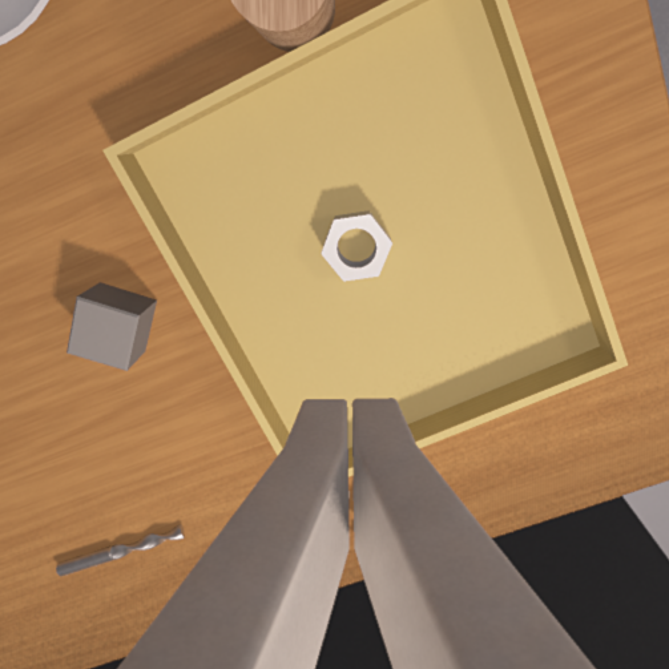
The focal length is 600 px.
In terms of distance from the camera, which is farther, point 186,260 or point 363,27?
point 186,260

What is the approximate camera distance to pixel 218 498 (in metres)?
0.385

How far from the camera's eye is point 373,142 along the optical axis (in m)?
0.311

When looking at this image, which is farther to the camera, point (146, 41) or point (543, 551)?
point (543, 551)

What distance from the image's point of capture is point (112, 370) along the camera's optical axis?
1.178ft

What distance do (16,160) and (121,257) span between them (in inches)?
2.78

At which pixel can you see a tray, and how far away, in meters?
[436,182], 0.316 meters

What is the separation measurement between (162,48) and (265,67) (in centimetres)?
6.1

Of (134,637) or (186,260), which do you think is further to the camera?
(134,637)

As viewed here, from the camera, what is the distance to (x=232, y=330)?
0.345 m

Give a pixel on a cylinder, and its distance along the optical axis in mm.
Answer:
(285, 5), 233 mm

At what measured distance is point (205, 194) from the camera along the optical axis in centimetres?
32.2

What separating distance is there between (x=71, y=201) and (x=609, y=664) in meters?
0.647

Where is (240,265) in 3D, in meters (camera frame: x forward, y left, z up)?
(0.333, 0.052, 0.038)

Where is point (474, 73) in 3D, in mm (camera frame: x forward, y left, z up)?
(299, -69, 128)

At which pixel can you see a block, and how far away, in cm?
(111, 326), 31.5 cm

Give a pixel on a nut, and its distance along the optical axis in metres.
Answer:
(359, 266), 0.318 metres

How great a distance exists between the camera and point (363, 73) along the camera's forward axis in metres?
0.301

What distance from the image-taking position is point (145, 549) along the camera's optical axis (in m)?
0.400

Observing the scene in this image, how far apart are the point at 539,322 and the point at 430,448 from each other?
10.1 centimetres

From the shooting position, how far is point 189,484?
0.383 m
